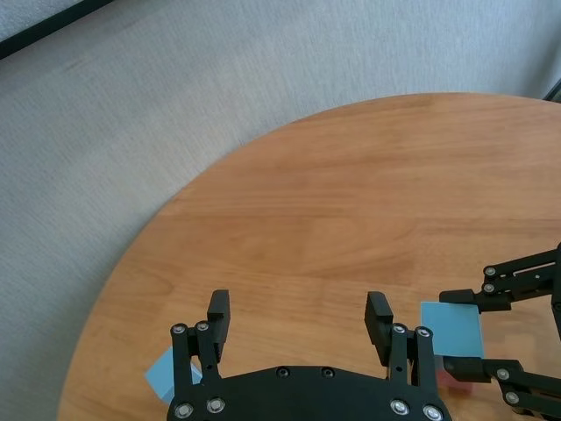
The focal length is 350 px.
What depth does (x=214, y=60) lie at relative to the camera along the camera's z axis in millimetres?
474

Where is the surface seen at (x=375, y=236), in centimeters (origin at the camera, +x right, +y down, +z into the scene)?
(9.5, 2.1, 32.8)

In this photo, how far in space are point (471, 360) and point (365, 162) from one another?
0.27 m

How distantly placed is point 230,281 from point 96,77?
0.916 ft

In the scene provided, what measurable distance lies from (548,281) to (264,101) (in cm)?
46.1

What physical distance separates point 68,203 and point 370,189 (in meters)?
0.36

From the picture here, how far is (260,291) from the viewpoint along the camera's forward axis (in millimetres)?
330

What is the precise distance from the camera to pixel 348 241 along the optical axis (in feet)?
1.10

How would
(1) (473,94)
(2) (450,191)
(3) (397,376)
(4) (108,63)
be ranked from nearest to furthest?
(3) (397,376), (2) (450,191), (4) (108,63), (1) (473,94)

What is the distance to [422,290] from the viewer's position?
27.4 centimetres

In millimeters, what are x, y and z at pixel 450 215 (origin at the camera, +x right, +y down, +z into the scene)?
(160, 1, 315)

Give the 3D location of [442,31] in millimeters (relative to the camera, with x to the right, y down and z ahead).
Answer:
(384, -424, 790)

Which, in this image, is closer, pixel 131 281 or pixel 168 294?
pixel 168 294

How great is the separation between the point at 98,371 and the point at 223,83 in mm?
390

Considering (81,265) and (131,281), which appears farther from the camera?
(81,265)

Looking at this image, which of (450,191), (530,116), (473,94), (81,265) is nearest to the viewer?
(450,191)

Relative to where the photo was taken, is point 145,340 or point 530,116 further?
point 530,116

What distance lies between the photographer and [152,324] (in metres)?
0.35

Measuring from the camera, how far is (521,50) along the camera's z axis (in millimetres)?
1102

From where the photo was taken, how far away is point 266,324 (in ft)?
0.99

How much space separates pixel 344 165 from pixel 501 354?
0.836 ft

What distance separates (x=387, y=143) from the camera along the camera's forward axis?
41.9cm

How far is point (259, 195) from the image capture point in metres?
0.44
